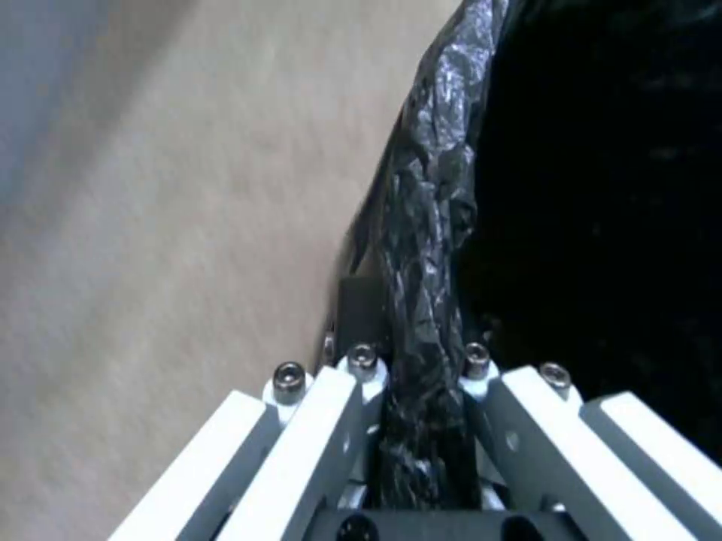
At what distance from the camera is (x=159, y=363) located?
15.06 inches

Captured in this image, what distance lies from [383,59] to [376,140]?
4.55 inches

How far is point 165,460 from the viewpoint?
1.169ft

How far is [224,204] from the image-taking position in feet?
1.461

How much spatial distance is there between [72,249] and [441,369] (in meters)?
0.463

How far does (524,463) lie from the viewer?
0.267 ft

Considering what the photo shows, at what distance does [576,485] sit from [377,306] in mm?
61

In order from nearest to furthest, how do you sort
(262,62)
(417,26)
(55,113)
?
(55,113)
(262,62)
(417,26)

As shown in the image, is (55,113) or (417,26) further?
(417,26)

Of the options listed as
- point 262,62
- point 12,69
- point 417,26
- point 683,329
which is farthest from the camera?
point 417,26

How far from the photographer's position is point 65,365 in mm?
366

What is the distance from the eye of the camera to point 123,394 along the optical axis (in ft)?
1.202

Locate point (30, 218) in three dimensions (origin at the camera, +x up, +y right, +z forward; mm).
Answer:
(40, -350, 381)

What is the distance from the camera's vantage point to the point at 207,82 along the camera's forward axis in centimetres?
49.4

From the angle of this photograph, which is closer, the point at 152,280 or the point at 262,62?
the point at 152,280

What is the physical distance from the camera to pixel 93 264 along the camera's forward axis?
40.1 centimetres

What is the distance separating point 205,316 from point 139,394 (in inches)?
3.36

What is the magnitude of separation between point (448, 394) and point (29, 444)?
0.430 m

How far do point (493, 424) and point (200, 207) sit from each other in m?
0.423

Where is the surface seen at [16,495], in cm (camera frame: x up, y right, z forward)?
(-15.6, -31.8, 33.3)

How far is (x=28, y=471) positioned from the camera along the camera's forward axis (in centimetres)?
33.7

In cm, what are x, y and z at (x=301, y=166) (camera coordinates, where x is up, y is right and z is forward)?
(10.0, -7.9, 47.8)

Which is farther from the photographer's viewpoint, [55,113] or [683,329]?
[55,113]
